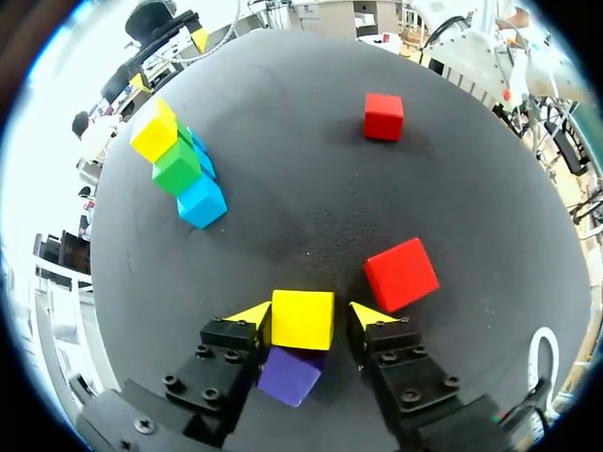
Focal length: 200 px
(1) Depth reading at the spot at <283, 125>?
Options: 0.178 meters | 0.039 meters | 0.083 meters | 0.378 meters
Solution: 0.178 meters
(2) Depth reading at the loose yellow cube located at <303, 325>?
Options: 0.166 meters | 0.090 meters
Solution: 0.090 meters
(3) Could you estimate how far the purple cube located at <287, 375> is from the camera?
Options: 0.163 meters | 0.082 meters | 0.326 meters
Solution: 0.082 meters
(4) If I'm looking through this camera, how far away is the spot at <144, 229>?
Options: 0.338 meters | 0.176 meters | 0.092 meters | 0.649 meters
Solution: 0.176 meters
(5) Assess if the spot at <191, 179> is at a larger distance from the camera than the spot at <420, 84>.
Options: Yes | No
Solution: No
(6) How far is the spot at <222, 305> from me, looking through this camera?
Options: 0.092 meters | 0.131 meters | 0.046 meters | 0.065 meters
Solution: 0.131 meters
